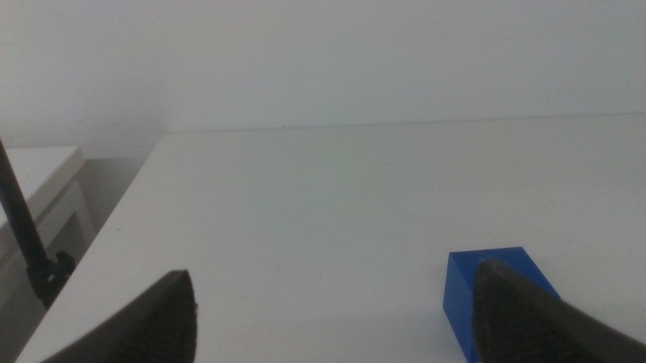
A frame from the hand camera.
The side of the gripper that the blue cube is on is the right.
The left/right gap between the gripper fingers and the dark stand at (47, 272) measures 10.6 inches left.
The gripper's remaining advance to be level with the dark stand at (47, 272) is 11.1 inches.
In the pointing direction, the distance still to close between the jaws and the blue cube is 6.4 inches.
